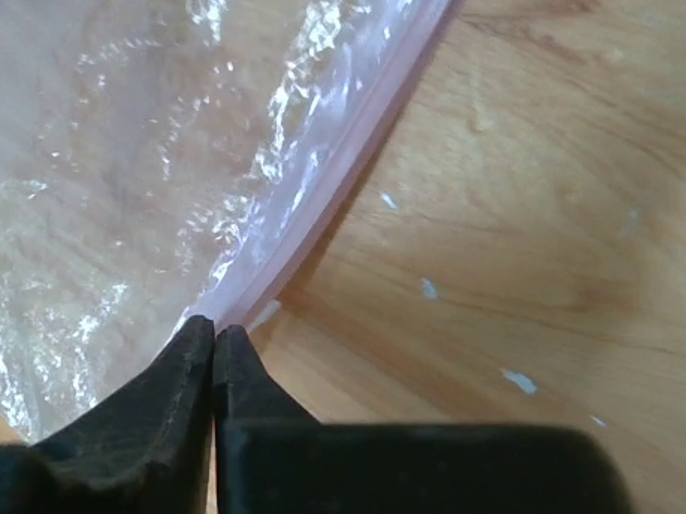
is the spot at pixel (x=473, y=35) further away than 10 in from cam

No

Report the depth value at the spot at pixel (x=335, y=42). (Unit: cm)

Approximately 13.8 cm

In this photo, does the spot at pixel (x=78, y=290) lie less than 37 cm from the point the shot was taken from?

Yes

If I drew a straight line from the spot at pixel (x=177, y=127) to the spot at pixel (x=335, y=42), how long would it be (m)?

Approximately 0.048 m

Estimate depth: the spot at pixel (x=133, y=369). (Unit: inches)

Approximately 7.4 in

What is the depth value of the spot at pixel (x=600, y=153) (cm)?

Approximately 12.3 cm

